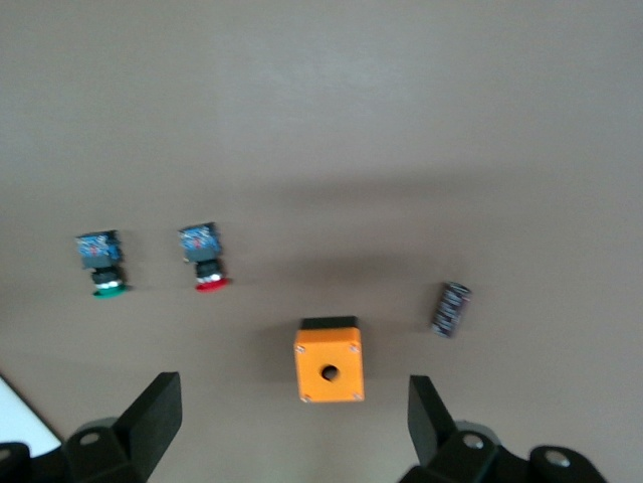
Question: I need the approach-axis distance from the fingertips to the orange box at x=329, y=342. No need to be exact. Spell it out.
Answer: Eleven inches

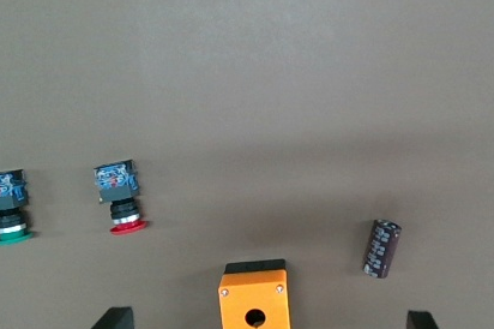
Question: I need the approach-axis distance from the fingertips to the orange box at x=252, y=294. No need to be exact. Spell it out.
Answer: Thirteen inches

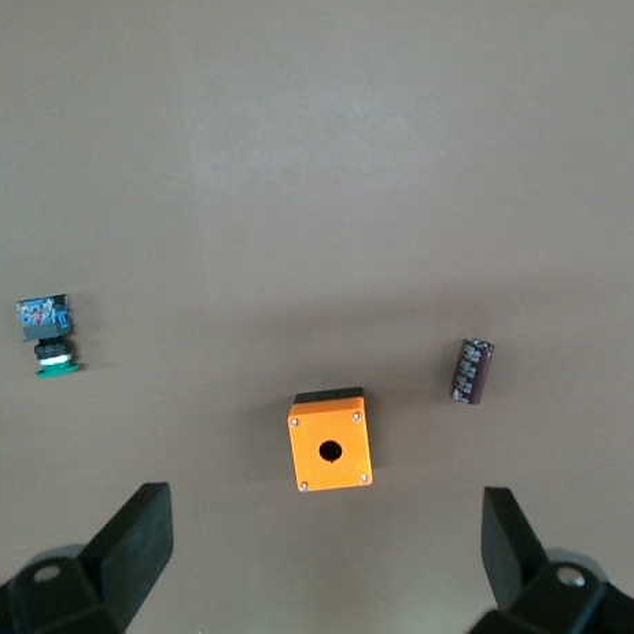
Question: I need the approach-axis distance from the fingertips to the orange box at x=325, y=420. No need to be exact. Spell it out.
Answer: Thirteen inches

